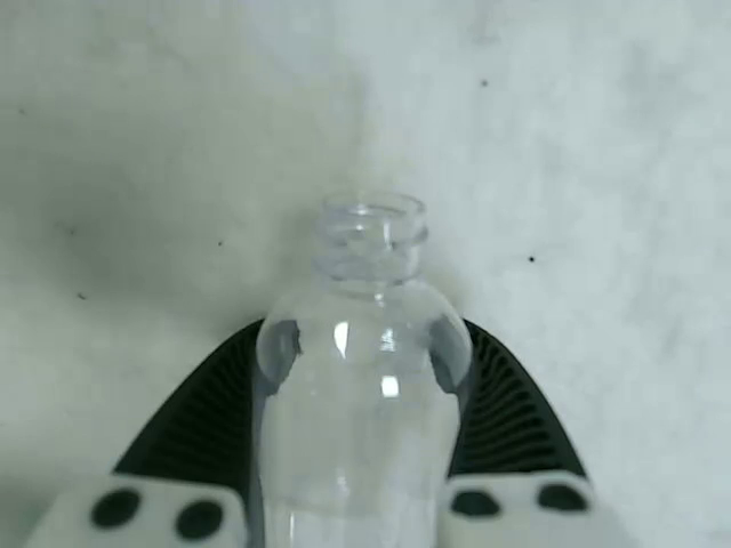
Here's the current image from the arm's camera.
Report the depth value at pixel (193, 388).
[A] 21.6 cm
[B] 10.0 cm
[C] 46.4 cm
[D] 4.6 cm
[B] 10.0 cm
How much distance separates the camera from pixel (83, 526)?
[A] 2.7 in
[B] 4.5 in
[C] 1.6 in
[A] 2.7 in
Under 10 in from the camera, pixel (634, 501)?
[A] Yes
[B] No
[A] Yes
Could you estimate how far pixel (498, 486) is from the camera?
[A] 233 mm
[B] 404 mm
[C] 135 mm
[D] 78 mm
[D] 78 mm
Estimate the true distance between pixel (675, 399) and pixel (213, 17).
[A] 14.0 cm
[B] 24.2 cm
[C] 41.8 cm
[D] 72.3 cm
[A] 14.0 cm
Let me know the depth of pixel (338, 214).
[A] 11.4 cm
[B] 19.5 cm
[A] 11.4 cm
